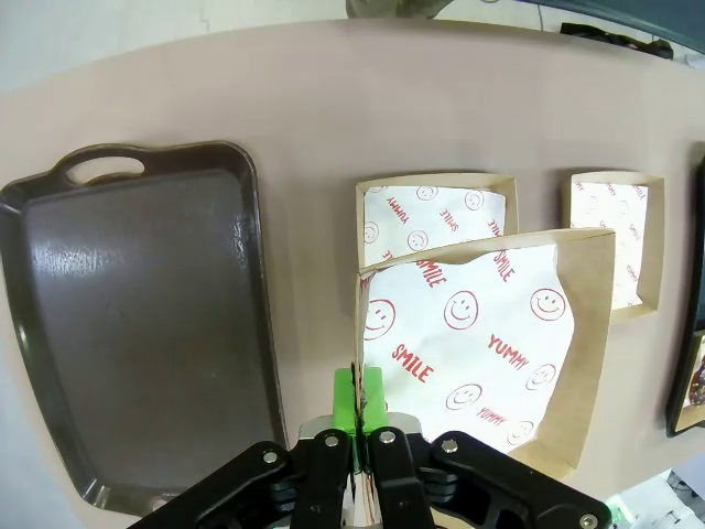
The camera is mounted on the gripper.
> For this image, is the spot at pixel x=553, y=56 less than 8 inches away from the camera?
nope
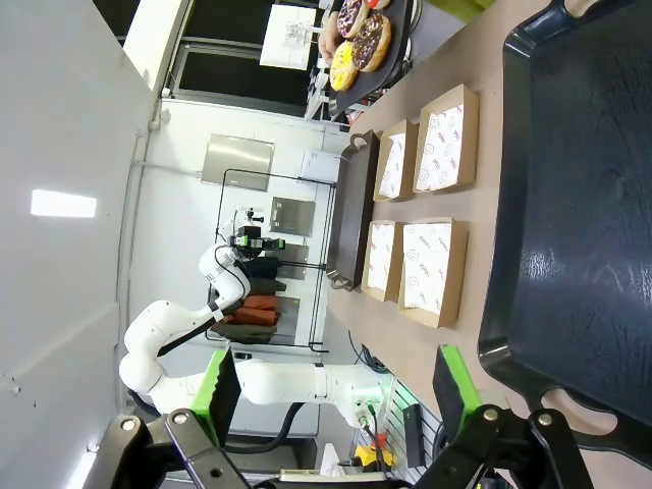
> For this image, is the spot at pixel x=80, y=151 less than 200 inches away from the camera?
yep
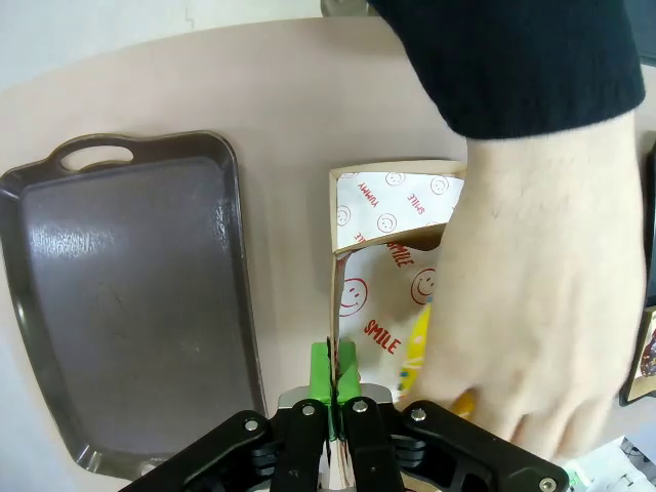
> For this image, is the spot at pixel x=347, y=385 less than 7 inches away from the camera?
yep
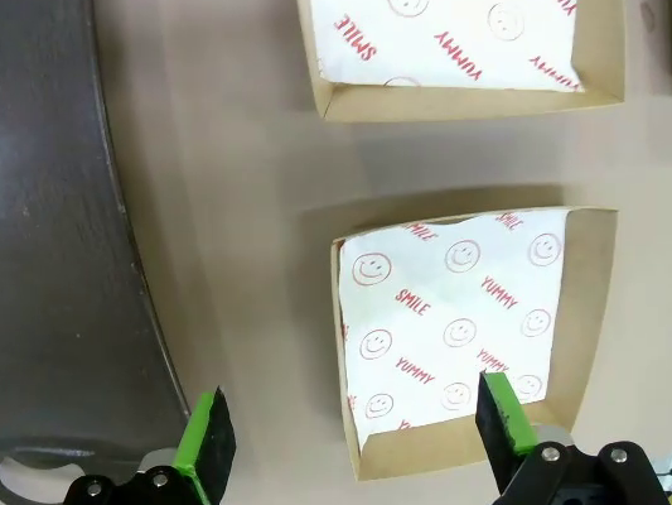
> For this image, is the spot at pixel x=230, y=188 less than 3 inches away from the camera?
nope
